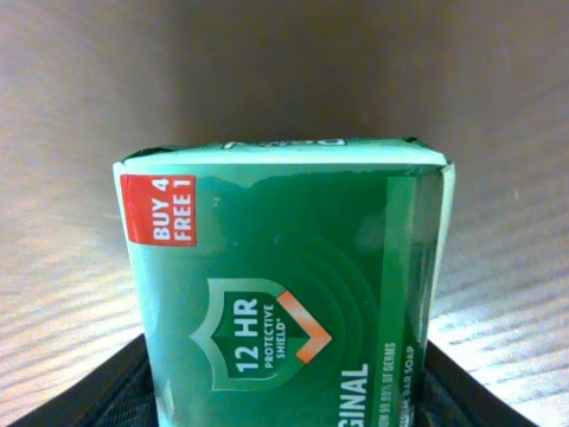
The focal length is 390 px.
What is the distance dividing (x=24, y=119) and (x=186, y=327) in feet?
0.25

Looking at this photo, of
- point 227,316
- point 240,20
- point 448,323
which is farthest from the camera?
point 448,323

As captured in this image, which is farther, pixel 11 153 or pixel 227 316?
pixel 11 153

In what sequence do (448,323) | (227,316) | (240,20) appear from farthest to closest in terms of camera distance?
(448,323) > (240,20) > (227,316)

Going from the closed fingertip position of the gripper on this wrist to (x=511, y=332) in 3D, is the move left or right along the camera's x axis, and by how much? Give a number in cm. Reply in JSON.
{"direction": "right", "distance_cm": 6.3}

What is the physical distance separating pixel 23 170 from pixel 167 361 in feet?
0.24

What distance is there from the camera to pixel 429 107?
8.7cm

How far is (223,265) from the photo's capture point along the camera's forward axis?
6.1 cm

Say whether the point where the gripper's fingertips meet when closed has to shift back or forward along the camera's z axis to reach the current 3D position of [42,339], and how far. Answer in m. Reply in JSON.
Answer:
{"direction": "forward", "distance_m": 0.028}

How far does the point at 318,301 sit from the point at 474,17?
0.07 m

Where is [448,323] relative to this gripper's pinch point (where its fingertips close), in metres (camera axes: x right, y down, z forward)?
(0.046, -0.004, 0.011)

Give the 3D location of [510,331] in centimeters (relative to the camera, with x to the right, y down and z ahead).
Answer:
(6.2, 3.2, 10.5)

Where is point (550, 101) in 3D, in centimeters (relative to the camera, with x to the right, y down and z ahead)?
(5.8, -2.5, 8.4)

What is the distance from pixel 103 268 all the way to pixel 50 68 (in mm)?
55

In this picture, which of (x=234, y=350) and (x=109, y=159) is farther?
(x=109, y=159)

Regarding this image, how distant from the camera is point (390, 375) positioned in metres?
0.07

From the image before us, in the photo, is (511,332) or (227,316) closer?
(227,316)

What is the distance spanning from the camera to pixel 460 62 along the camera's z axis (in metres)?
0.08

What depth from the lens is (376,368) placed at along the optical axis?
64mm

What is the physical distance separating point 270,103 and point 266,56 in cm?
1.0

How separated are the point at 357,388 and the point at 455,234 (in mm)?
50

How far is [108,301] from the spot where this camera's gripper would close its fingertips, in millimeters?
56

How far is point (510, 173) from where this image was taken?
0.296 ft

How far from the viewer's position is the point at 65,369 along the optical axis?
0.13m

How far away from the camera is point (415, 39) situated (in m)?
0.08

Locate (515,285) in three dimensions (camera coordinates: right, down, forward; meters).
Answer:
(0.060, 0.019, 0.100)

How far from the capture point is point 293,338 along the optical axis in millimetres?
63
